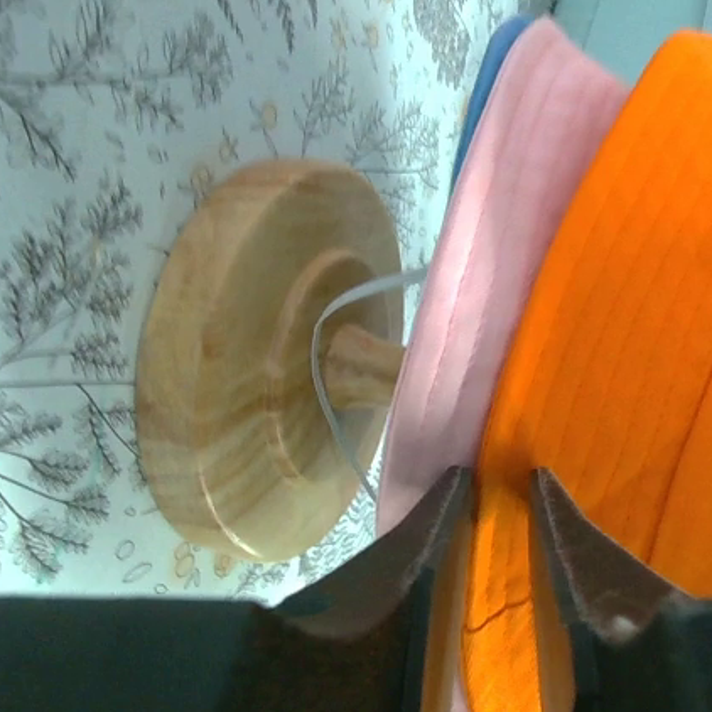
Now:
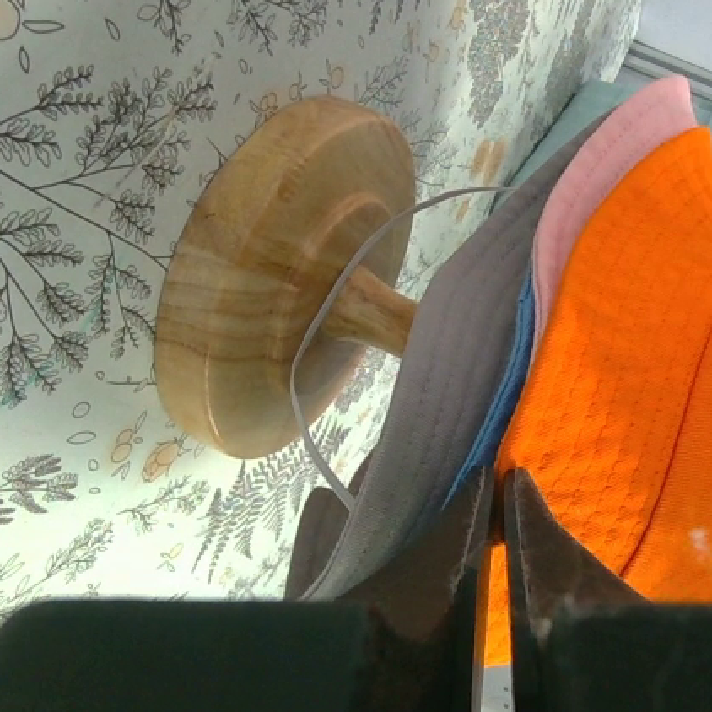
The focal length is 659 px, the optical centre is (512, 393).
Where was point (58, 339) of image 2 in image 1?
[70, 503]
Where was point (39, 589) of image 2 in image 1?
hidden
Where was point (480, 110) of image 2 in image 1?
[450, 70]
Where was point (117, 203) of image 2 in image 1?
[74, 354]
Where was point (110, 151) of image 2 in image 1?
[42, 309]
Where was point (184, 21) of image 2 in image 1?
[66, 143]
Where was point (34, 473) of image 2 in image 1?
hidden
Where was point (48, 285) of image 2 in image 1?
[35, 462]
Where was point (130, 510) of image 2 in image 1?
hidden
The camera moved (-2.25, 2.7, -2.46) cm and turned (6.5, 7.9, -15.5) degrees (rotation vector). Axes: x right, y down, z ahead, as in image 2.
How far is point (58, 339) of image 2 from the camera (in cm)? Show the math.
Same point in image 1: (70, 503)
Lens distortion: too large to triangulate
Depth ≈ 17.9 cm
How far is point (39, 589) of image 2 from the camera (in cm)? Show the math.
Same point in image 1: hidden, so can't triangulate
Depth ≈ 21.8 cm
